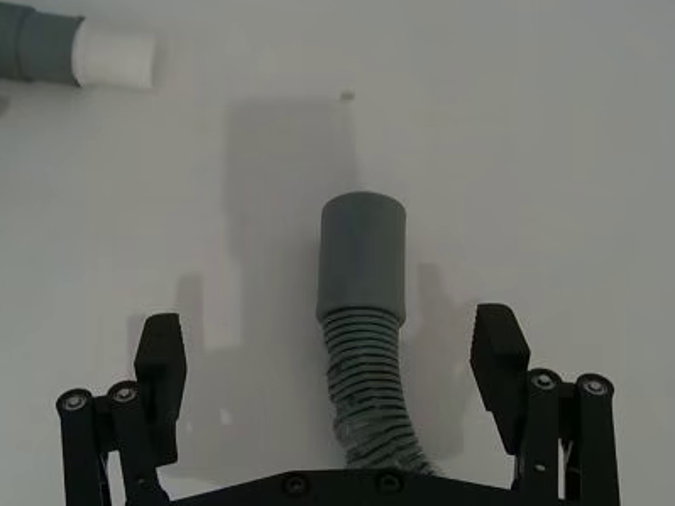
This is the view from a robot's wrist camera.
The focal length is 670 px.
Input: In this picture, how far from the camera is the spot at 535,467?
Output: 13.9cm.
Input: please estimate depth for the spot at 104,275
Output: I'd say 24.5cm.
Input: Does the spot at 158,215 fall at a range of less than 50cm from the camera? Yes or no?
Output: Yes
Input: Q: distance between the spot at 104,275 and the spot at 535,467?
Output: It's about 17.0cm.
Input: Checking: how far is the spot at 273,261 from my camera right now?
Output: I'd say 25.1cm.
Input: Estimate how far from the lens the spot at 75,276 is.
Output: I'd estimate 24.4cm.
Input: Say the depth of the spot at 153,232.
Output: 25.2cm or so.
